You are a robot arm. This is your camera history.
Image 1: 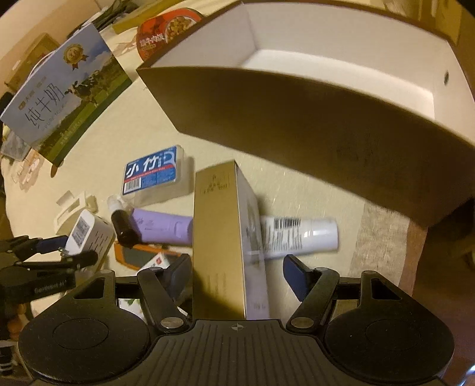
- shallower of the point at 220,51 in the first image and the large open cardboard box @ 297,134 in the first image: large open cardboard box @ 297,134 in the first image
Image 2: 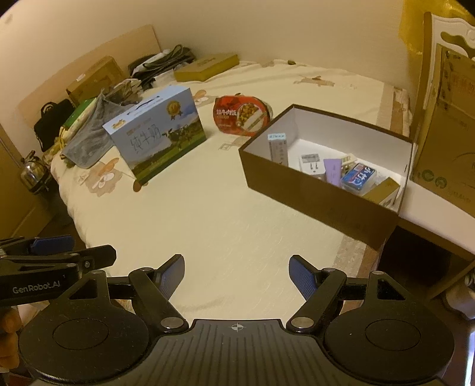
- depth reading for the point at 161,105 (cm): 56.4
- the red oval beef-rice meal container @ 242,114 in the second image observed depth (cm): 66.8
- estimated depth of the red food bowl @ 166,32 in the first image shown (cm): 35.4
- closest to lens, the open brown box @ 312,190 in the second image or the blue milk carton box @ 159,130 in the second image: open brown box
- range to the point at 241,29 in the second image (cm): 110.5
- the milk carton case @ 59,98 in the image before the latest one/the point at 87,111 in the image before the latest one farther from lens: point at 87,111 in the image before the latest one
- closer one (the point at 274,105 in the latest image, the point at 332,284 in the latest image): point at 332,284 in the latest image
